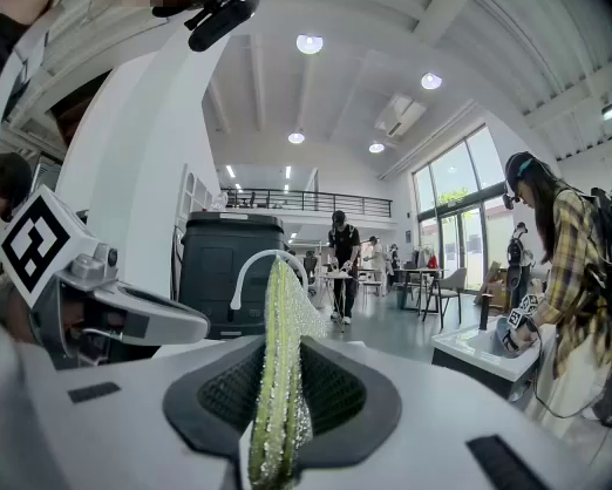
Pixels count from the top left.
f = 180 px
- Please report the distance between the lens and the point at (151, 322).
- 96mm from the camera.
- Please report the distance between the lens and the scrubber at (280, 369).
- 77mm from the camera.
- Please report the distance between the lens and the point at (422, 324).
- 2374mm from the camera.
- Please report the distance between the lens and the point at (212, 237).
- 771mm from the camera.
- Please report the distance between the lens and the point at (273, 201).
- 6331mm from the camera.
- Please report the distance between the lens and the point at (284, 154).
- 5809mm from the camera.
